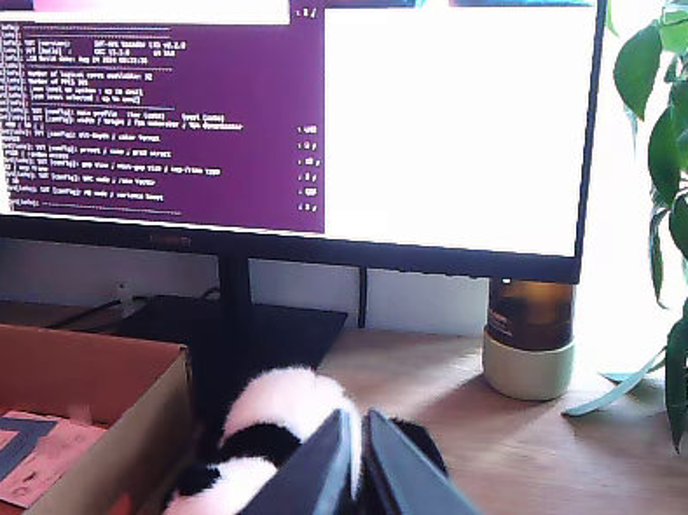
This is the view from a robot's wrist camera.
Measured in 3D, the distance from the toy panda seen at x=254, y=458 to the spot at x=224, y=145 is 24.4 cm.
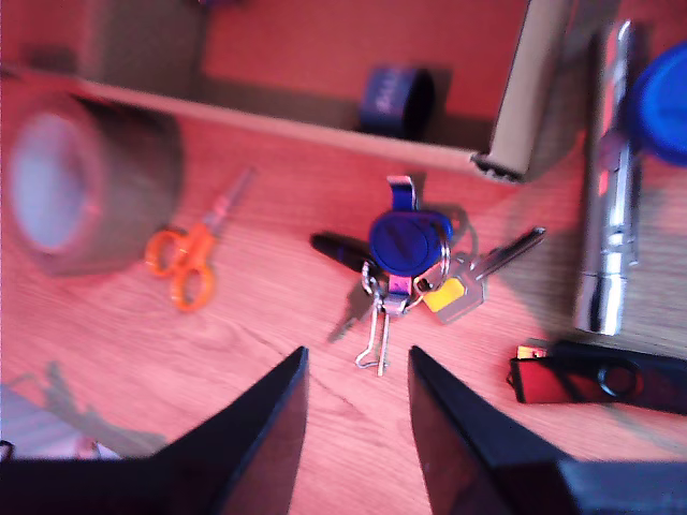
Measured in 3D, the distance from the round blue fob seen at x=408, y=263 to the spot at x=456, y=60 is 9.1 cm.
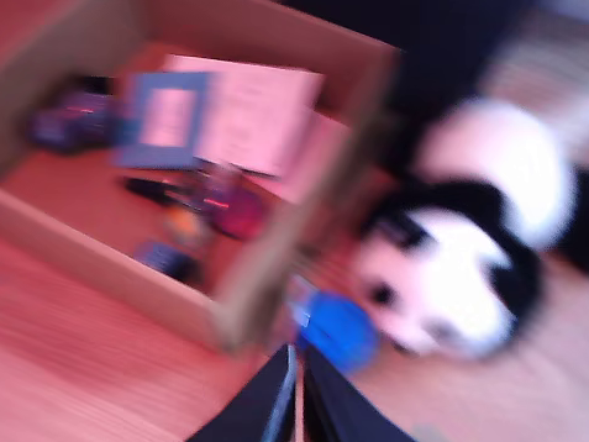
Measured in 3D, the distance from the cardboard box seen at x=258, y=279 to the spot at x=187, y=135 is 14.2 cm.
